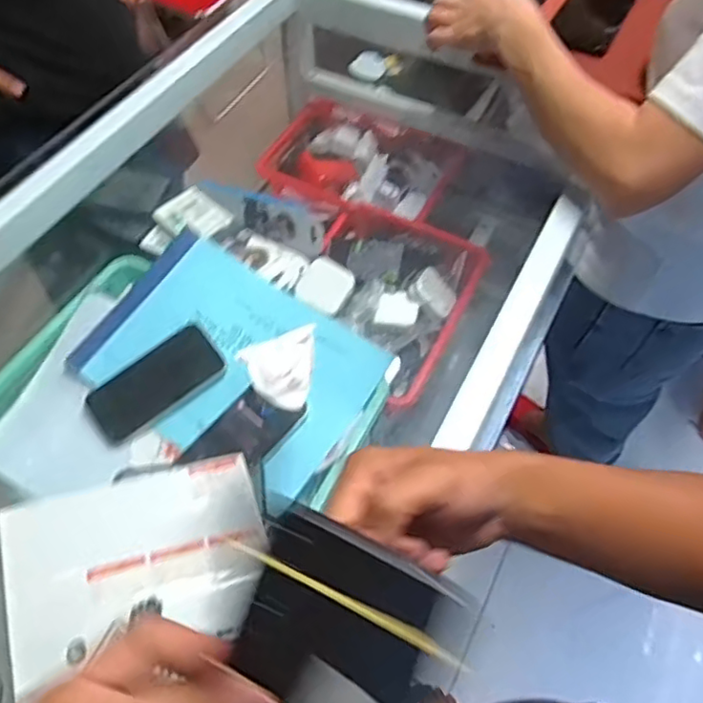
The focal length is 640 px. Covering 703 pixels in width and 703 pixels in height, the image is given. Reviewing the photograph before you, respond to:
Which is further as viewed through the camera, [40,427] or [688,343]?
[688,343]

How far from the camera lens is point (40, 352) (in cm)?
70.4

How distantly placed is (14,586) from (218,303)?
0.34m

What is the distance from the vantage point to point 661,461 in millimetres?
1520

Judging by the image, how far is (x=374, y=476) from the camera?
340mm

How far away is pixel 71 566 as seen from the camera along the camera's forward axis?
1.747 feet

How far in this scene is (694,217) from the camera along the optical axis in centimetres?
68.4

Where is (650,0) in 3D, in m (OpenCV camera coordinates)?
(0.357, -0.419, 0.758)

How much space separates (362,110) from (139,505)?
2.225ft

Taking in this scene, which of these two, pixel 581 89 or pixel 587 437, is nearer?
pixel 581 89

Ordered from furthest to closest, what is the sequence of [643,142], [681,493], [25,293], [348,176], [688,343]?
[348,176]
[688,343]
[25,293]
[643,142]
[681,493]

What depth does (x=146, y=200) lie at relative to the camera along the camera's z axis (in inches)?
32.32

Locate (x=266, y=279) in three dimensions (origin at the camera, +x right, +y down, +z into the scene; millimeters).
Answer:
(-101, -85, 748)

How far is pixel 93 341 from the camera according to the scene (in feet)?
2.32

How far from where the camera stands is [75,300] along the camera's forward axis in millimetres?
736

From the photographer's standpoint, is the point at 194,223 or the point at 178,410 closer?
the point at 178,410

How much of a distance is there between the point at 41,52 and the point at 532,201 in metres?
0.69

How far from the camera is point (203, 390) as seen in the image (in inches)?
27.38

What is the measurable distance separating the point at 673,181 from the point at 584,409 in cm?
49.2

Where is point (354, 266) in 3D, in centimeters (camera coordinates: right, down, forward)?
(0.4, -10.5, 78.7)

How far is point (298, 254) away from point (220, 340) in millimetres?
171

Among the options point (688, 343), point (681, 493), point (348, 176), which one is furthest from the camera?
point (348, 176)

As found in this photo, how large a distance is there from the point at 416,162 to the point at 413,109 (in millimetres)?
84
